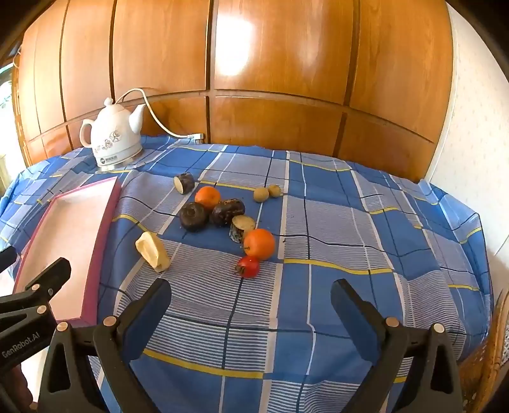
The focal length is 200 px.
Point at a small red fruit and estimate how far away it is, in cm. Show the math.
Position in the image: (248, 266)
Endpoints: (235, 267), (259, 267)
Size in pixels = 259 - 235 = 24 px
Real size ~ 2.7 cm
Distance from the camera = focal length * real size / size in pixels = 200 * 2.7 / 24 = 22.5 cm
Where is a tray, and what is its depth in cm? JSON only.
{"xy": [91, 217], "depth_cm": 27.3}
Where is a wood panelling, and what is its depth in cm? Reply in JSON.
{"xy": [280, 63], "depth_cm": 38.4}
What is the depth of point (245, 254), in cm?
25.1
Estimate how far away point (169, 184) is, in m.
0.362
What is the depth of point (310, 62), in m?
0.367
